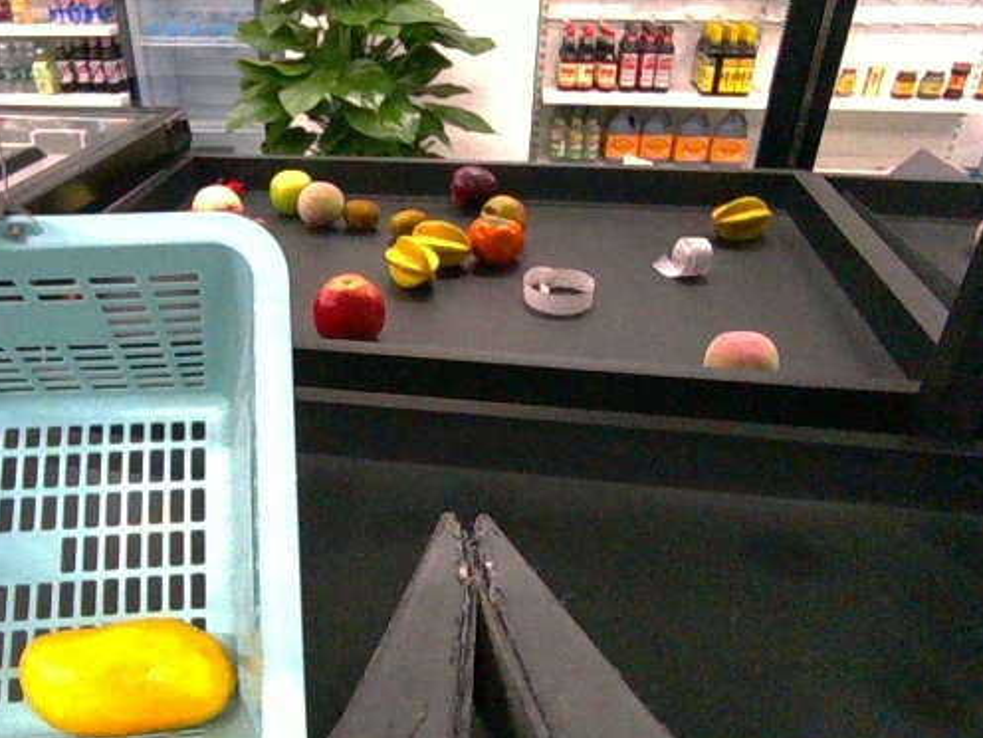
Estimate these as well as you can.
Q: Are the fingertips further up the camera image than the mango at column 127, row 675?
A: Yes.
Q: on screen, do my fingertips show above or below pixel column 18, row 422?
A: Below.
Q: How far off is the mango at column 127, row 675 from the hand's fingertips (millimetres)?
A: Roughly 403 mm.
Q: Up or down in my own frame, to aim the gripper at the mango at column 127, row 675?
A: Down.
